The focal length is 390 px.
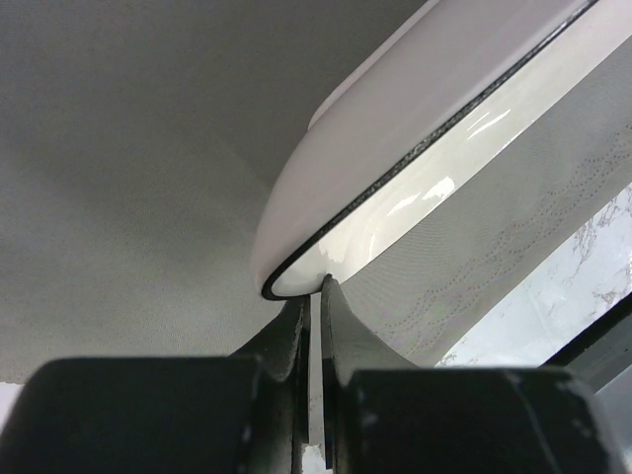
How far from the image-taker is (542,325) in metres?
0.350

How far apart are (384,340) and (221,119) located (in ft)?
0.574

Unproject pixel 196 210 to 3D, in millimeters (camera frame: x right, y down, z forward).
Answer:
(-54, -12, 167)

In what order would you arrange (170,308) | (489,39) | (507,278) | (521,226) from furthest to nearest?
(507,278) > (521,226) > (170,308) > (489,39)

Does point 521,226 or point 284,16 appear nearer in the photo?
point 284,16

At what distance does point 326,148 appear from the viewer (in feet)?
0.360

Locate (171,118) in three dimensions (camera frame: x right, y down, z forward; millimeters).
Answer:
(-57, -45, 145)

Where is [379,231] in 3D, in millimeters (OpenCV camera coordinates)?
(23, -3, 155)

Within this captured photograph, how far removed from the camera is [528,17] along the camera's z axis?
9.1 cm

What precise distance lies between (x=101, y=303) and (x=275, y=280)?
9.8cm

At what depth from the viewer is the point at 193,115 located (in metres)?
0.148

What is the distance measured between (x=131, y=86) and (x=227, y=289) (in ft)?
0.330

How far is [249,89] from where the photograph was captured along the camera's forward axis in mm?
151

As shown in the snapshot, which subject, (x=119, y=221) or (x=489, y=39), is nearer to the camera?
(x=489, y=39)

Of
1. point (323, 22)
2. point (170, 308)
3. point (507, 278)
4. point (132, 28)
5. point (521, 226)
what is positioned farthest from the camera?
point (507, 278)

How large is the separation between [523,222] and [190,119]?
20.9 cm

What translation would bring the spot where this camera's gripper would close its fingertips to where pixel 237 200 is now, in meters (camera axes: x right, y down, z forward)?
(-0.036, -0.035, 0.023)

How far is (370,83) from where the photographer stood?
0.346 ft

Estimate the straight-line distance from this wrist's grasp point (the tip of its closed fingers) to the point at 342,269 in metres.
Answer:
0.012

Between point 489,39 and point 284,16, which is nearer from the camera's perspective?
point 489,39

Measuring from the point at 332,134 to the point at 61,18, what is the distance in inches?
3.66

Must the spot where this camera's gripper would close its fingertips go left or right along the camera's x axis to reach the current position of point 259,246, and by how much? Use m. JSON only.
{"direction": "left", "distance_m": 0.018}

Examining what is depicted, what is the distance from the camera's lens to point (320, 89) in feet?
0.527

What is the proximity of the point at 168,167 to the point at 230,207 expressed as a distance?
0.031 metres

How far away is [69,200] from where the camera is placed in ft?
0.481

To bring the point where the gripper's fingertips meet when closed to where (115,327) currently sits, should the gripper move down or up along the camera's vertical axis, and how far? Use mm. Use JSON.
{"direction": "down", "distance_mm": 23}

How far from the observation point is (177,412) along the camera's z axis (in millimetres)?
31
